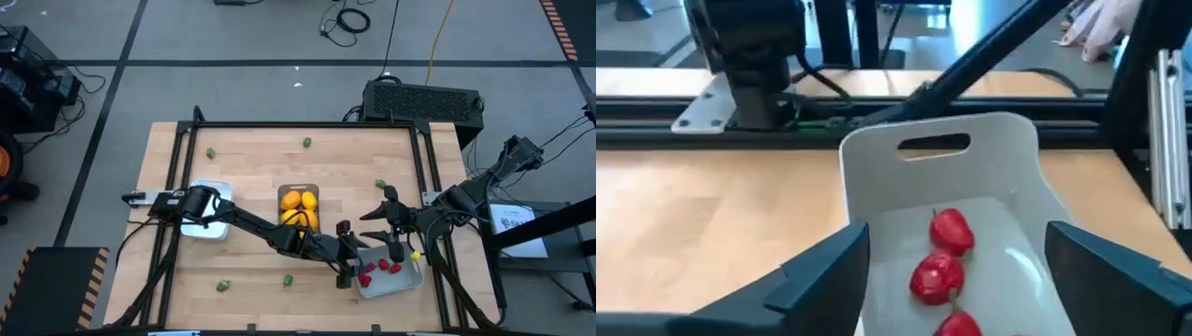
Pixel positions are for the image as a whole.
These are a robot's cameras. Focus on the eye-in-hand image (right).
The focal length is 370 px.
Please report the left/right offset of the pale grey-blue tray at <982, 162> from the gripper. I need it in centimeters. 3.4 cm to the right
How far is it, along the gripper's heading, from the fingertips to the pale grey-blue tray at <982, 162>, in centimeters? approximately 18.2 cm
